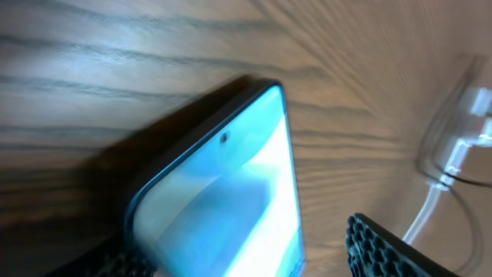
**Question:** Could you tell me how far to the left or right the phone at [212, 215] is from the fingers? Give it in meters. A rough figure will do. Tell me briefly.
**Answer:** Taken left-right from the claw, the phone at [212, 215] is located 0.01 meters left.

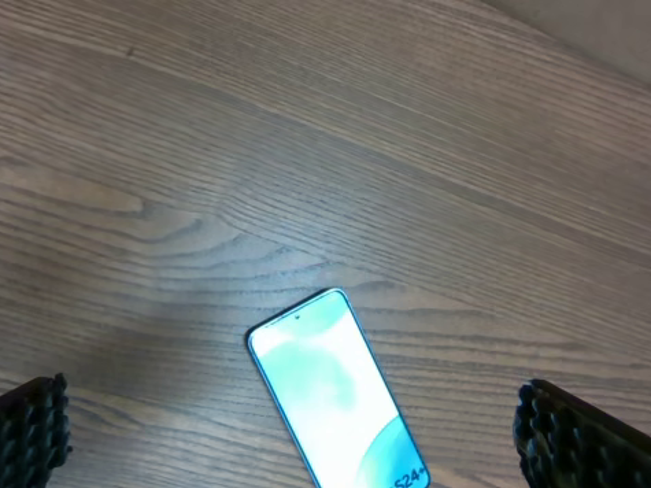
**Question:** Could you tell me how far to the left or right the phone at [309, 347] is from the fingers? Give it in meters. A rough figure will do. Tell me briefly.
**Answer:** Taken left-right from the claw, the phone at [309, 347] is located 0.02 meters right.

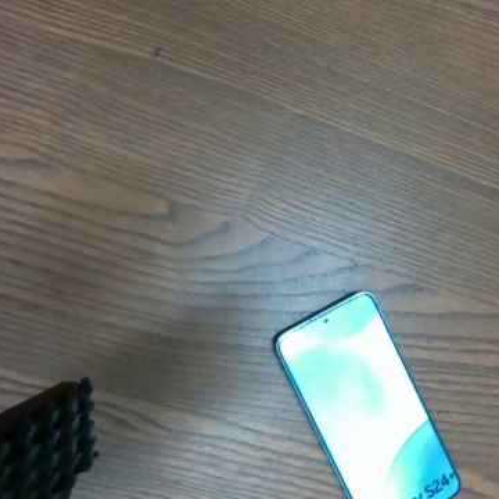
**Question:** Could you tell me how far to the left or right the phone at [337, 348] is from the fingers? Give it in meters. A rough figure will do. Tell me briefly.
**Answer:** Taken left-right from the claw, the phone at [337, 348] is located 0.02 meters right.

